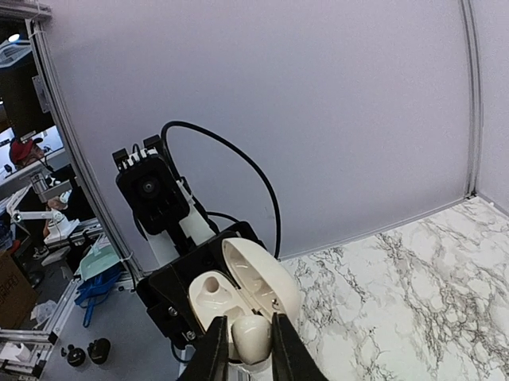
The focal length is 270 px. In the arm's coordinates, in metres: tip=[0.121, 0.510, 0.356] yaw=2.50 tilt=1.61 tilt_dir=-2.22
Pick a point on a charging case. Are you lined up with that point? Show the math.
Charging case: at (267, 291)
Where the gripper would land if lowered vertically: (251, 327)
Error right in the picture: about 0.007 m
Error up in the picture: about 0.020 m
Picture right, in the arm's axes = (cos(yaw), sin(yaw)) = (cos(2.50), sin(2.50)) = (-0.801, 0.598)
Picture up, in the arm's axes = (-sin(yaw), cos(yaw)) = (-0.598, -0.801)
Move = error right * picture right + error up * picture up = 0.007 * (-0.801, 0.598) + 0.020 * (-0.598, -0.801) = (-0.018, -0.012) m
New position = tip + move = (0.121, 0.510) + (-0.018, -0.012) = (0.103, 0.498) m
Length of the move = sqrt((-0.018)^2 + (-0.012)^2) = 0.022 m
Lined up (within 0.02 m)? 0.022 >= 0.02, so no
